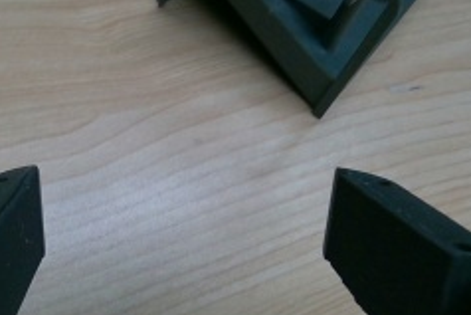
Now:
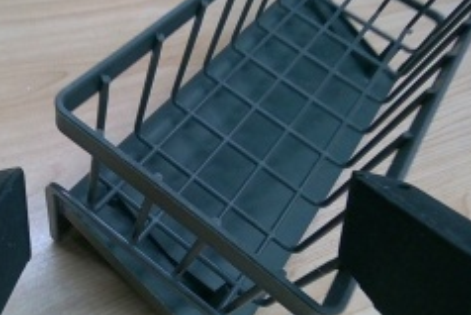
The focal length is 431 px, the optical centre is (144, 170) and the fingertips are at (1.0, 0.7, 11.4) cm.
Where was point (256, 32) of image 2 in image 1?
out of view
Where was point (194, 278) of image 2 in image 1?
[311, 9]
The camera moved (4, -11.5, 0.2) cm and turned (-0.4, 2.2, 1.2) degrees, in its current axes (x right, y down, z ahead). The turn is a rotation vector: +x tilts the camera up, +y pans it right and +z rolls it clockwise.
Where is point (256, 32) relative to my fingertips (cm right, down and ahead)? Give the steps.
Match in image 1: out of view, so can't triangulate
Depth ~ 28.1 cm
Right of the camera = (x - centre x) * depth / focal length = (256 - 144) * 28.1 / 431 = 7.3 cm
Down from the camera = (y - centre y) * depth / focal length = (32 - 170) * 28.1 / 431 = -9.0 cm
Offset = (right, down, depth) - fingertips = (7.3, -9.0, 28.1) - (1.0, 0.7, 11.4) = (6.3, -9.7, 16.7) cm
Would the fingertips close on that exact spot? no
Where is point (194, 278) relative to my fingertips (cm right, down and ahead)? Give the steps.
Match in image 1: (311, 9)
Lens distortion: small
Corrected for the turn = (311, 9) rotated by (0.4, -2.2, -1.2) degrees = (289, 5)
Shift in y = 5 - 278 = -273 px
Pixels from centre = 5 - 170 = -165 px
Depth = (focal length * move down - pixels from centre * move ahead) / shift = (431 * (-11.5) - (-165) * 0.2) / (-273) = (-4956.5 - (-33)) / (-273) = -4923.5 / (-273) = 18.0 cm
Right of the camera = (x - centre x) * depth / focal length = (194 - 144) * 18.0 / 431 = 2.1 cm
Down from the camera = (y - centre y) * depth / focal length = (278 - 170) * 18.0 / 431 = 4.5 cm
Offset = (right, down, depth) - fingertips = (2.1, 4.5, 18.0) - (1.0, 0.7, 11.4) = (1.1, 3.8, 6.6) cm
Would the fingertips close on that exact spot? no
